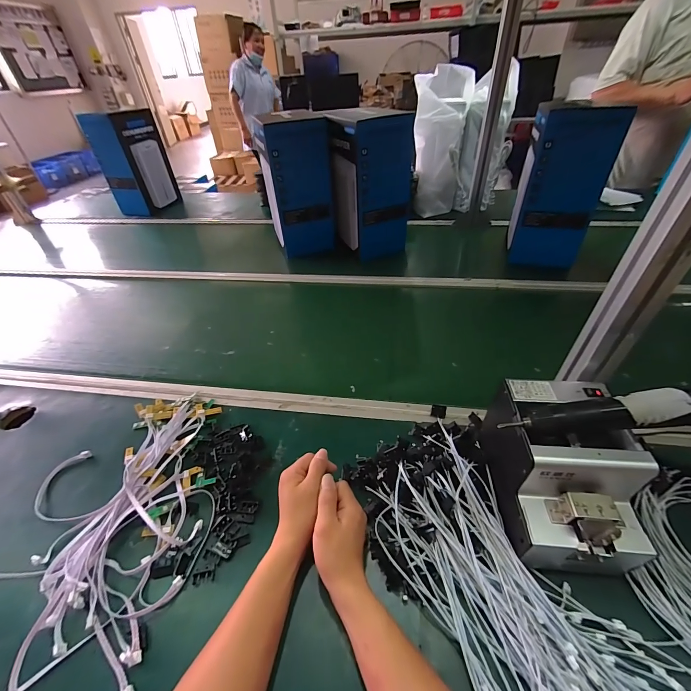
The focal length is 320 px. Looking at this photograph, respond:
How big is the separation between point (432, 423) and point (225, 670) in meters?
0.39

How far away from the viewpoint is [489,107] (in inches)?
37.55

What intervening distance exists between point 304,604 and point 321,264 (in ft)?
3.11

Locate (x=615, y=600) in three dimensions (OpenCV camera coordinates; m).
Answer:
(0.302, 0.285, 0.359)

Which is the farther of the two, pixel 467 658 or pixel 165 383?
pixel 165 383

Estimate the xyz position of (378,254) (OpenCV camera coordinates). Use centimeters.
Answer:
(10.5, -28.7, 101.8)

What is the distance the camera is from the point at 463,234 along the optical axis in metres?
1.21

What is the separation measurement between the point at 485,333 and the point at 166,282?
953 millimetres

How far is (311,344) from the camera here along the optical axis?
0.73 meters

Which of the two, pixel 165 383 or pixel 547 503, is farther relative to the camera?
pixel 165 383

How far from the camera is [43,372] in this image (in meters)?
0.70

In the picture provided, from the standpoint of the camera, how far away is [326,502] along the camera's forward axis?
37.8cm

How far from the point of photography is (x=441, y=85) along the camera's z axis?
116.9cm

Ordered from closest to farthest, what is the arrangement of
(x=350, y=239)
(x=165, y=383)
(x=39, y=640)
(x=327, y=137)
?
(x=39, y=640) < (x=165, y=383) < (x=327, y=137) < (x=350, y=239)

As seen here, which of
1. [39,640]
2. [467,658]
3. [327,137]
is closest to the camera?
[467,658]

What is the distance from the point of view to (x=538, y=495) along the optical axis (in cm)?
37.5

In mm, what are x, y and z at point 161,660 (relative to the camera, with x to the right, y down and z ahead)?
(-201, 344, 350)

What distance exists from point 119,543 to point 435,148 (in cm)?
132.5

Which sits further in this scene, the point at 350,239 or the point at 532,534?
the point at 350,239

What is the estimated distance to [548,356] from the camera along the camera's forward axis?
0.65 meters

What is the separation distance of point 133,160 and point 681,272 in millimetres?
1703

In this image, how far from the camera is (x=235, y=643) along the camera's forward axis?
311 millimetres

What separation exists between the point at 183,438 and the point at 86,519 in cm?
15.4
